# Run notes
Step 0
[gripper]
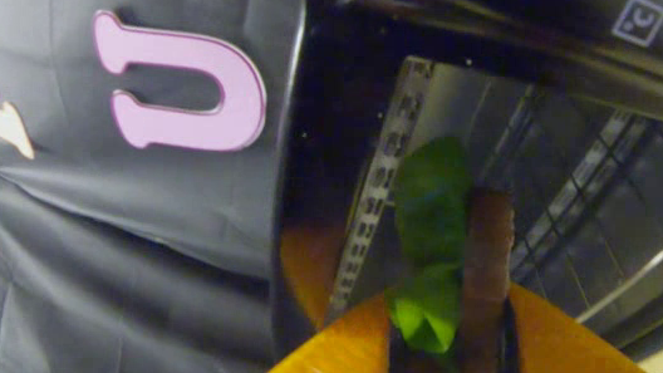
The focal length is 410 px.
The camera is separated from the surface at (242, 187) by 82.3 centimetres.
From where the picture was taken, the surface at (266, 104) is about 67.1 centimetres away.
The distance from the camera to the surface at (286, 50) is 58.7 centimetres.
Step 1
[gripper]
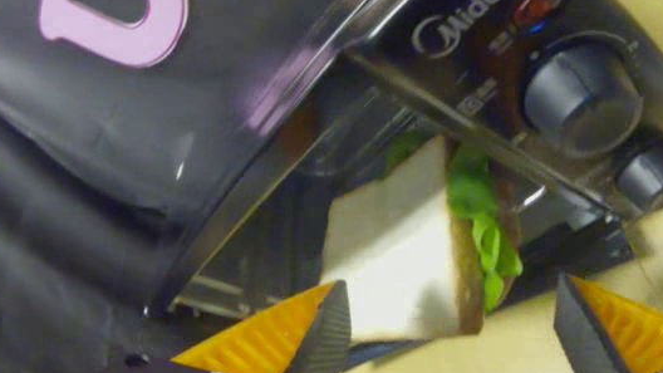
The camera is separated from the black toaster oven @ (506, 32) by 9.6 centimetres.
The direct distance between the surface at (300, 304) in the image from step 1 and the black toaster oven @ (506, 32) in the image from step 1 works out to 11.7 centimetres.
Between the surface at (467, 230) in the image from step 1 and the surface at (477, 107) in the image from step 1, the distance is 7.4 centimetres.
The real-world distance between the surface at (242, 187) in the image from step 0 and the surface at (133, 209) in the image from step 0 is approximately 31.3 centimetres.
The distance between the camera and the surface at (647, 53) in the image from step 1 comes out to 9.6 centimetres.
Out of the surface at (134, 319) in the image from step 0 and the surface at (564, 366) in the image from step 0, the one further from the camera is the surface at (134, 319) in the image from step 0.
